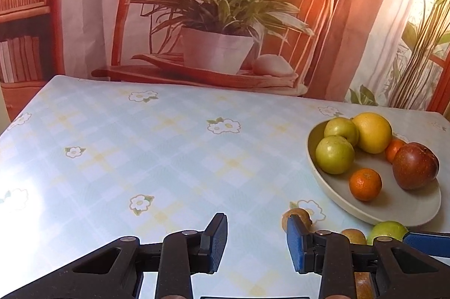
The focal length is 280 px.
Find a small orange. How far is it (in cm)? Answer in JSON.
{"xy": [365, 180], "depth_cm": 28.6}
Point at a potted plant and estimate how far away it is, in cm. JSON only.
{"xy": [226, 12], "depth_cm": 46.0}
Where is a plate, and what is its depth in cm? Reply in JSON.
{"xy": [413, 208], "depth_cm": 30.3}
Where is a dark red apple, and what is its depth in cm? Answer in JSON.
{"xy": [415, 166], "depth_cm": 29.8}
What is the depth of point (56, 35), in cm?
40.4
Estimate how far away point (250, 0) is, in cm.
45.1
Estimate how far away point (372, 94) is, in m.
0.65
